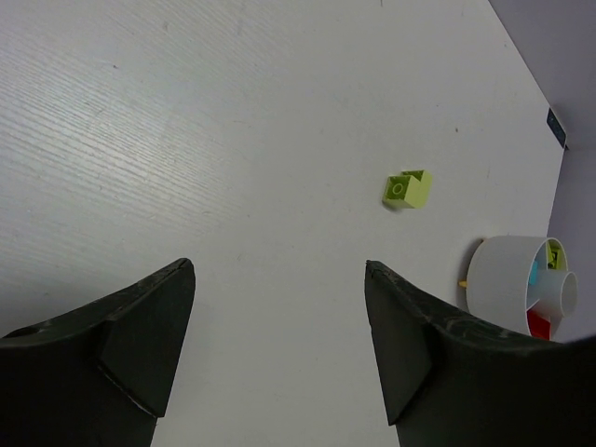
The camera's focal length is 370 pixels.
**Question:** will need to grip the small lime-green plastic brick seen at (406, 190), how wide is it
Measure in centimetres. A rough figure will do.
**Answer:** Approximately 5 cm

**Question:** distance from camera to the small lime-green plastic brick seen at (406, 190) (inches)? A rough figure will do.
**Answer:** Approximately 16 in

